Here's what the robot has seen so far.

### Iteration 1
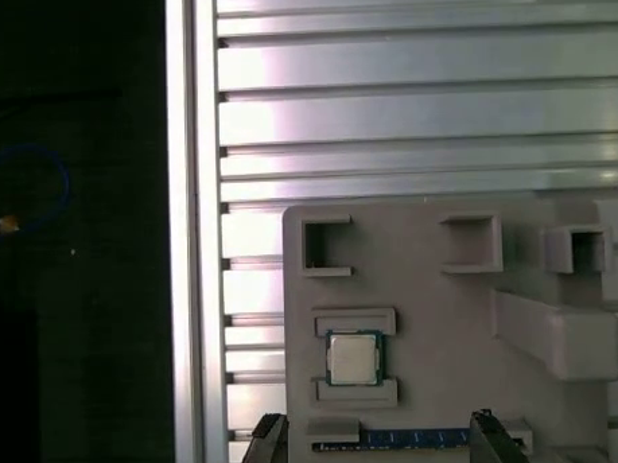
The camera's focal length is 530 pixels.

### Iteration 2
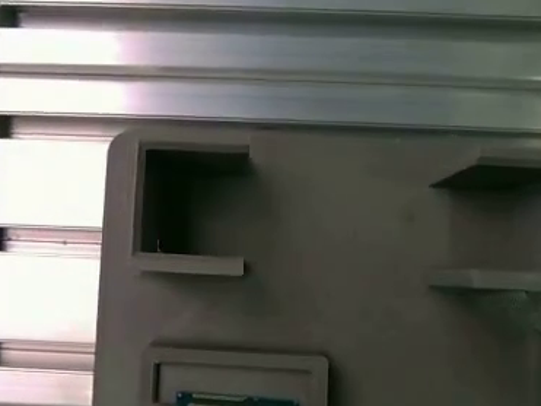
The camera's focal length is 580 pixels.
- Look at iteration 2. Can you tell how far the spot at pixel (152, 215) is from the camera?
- 16.6cm
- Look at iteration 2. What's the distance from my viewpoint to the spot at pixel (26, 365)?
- 19.2cm
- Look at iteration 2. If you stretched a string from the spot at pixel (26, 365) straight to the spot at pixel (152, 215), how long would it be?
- 7.8cm
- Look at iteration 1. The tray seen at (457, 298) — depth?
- 36.0cm
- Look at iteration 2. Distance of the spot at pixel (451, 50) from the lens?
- 21.1cm
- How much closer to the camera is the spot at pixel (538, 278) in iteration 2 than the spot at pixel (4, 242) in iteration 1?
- 115.0cm
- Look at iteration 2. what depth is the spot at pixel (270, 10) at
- 20.8cm
